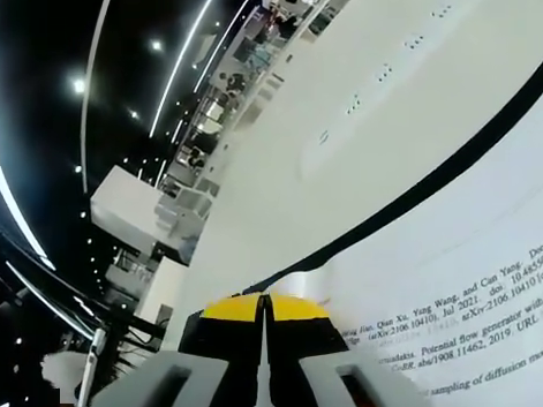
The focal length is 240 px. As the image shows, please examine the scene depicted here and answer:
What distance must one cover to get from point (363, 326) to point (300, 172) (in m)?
0.17

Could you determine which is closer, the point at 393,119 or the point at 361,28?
the point at 393,119

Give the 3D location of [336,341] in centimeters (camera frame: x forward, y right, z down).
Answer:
(6.9, 2.1, 4.5)

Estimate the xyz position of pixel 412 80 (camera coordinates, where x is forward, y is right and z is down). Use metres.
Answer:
(0.130, 0.097, -0.081)

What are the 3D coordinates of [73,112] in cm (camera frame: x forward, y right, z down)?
(228.4, -264.6, -118.6)

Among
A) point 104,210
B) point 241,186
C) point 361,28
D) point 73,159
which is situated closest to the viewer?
point 361,28

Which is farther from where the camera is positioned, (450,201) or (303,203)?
(303,203)

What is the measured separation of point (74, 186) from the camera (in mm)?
3179

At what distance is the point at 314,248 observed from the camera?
0.15 meters

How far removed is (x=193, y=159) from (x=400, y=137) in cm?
489.0

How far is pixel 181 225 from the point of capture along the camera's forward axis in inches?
141.94

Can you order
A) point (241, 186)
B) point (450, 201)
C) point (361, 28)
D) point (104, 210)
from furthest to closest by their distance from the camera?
1. point (104, 210)
2. point (241, 186)
3. point (361, 28)
4. point (450, 201)

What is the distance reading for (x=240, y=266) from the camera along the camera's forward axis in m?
0.25

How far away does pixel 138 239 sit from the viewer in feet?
12.87

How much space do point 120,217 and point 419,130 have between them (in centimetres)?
451.0

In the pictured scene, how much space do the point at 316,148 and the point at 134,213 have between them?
4390 mm

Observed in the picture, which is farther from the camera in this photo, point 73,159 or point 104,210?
point 104,210

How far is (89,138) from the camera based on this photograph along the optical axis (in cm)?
301.2

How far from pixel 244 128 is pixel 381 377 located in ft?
8.76

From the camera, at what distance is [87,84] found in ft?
6.95

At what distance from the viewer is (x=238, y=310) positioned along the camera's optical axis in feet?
0.29

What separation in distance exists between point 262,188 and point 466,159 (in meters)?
0.27

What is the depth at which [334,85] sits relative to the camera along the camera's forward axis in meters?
0.27
